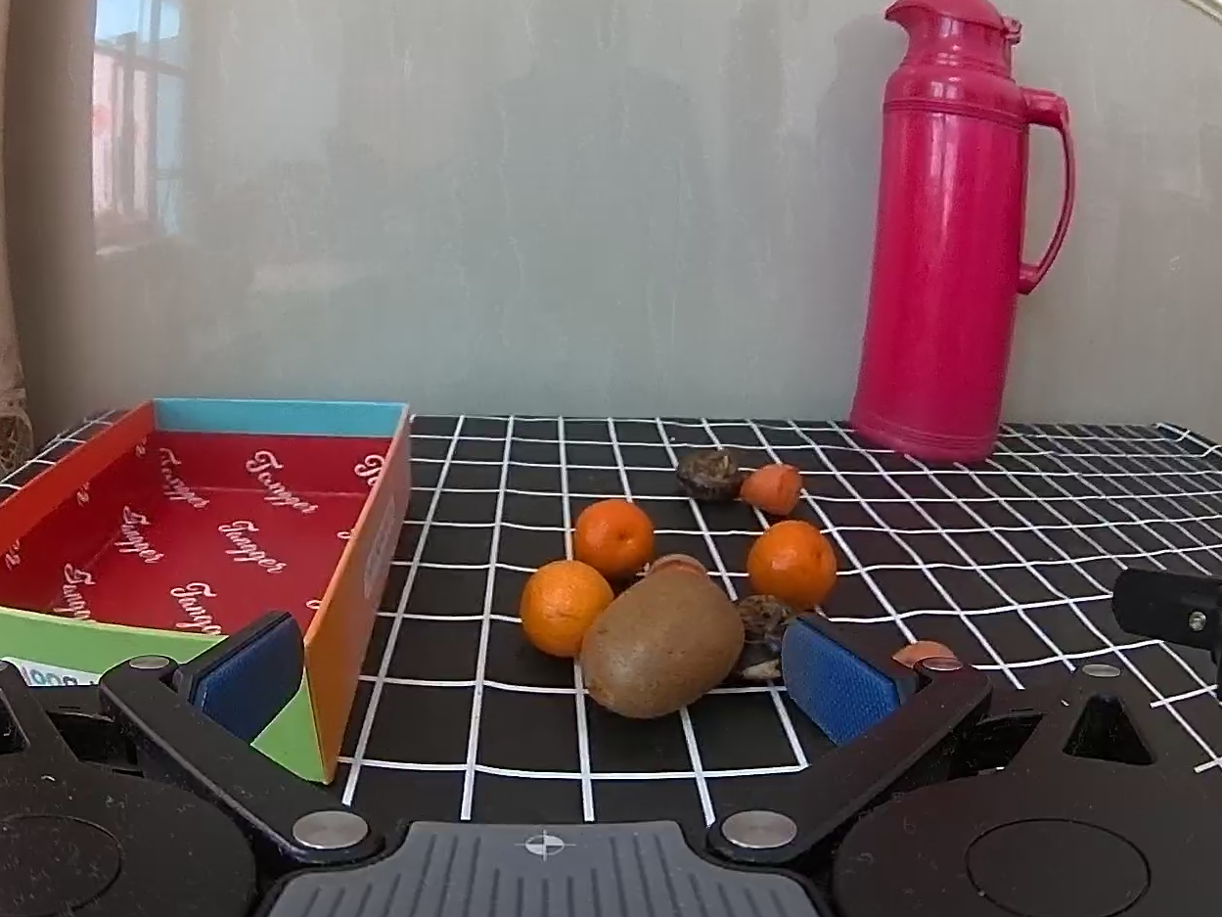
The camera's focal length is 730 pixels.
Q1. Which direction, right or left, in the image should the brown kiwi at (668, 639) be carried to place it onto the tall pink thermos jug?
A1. right

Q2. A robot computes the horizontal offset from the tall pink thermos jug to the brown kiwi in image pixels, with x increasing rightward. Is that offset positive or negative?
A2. negative

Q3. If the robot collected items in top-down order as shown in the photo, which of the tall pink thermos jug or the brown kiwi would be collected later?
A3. the brown kiwi

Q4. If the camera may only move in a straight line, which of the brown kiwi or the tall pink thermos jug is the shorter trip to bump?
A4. the brown kiwi

